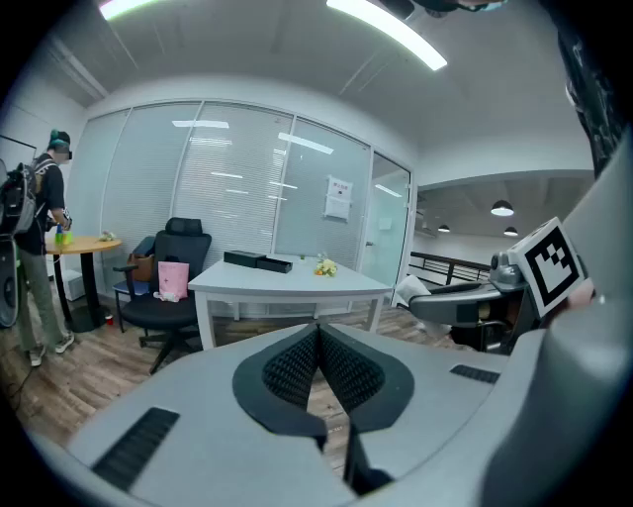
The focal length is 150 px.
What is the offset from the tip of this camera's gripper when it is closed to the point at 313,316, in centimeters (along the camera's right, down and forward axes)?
(-5.8, 77.8, 172.7)

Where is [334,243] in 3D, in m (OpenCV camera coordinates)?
(0.224, -0.112, 1.859)

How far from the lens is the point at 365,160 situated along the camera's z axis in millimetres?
1882

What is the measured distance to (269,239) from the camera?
1564 millimetres

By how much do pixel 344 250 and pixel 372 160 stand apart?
1.365 metres

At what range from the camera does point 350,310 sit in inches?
82.76

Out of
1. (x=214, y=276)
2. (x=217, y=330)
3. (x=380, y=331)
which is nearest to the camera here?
(x=214, y=276)

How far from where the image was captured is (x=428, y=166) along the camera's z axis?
2.154 m

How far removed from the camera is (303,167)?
1.593m

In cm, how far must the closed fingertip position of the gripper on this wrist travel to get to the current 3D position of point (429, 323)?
12.5

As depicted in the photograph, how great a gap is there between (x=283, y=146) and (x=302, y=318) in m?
2.065

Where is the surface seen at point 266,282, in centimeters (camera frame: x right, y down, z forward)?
(-23.5, 14.4, 67.1)

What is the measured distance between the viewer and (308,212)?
5.526ft

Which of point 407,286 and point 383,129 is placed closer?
point 407,286

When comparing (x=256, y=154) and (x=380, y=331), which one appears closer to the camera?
(x=256, y=154)

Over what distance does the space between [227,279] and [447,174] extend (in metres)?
3.194

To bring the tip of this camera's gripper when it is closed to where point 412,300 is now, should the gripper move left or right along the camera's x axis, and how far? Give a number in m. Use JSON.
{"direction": "right", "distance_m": 0.102}

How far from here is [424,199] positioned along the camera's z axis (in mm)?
3123

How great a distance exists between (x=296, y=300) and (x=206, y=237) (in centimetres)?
116.6

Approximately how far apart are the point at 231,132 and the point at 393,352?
2043mm

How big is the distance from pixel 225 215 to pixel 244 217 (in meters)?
0.206

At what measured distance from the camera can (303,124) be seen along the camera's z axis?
150.8 centimetres

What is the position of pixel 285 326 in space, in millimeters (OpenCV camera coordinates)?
(-355, 838, 1564)

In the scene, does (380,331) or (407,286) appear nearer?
(407,286)

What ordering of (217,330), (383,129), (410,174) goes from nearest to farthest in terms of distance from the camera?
(217,330) → (383,129) → (410,174)

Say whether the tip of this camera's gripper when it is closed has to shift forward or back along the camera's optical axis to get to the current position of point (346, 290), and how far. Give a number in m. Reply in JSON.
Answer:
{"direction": "forward", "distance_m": 0.622}

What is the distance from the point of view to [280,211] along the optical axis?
1.572m
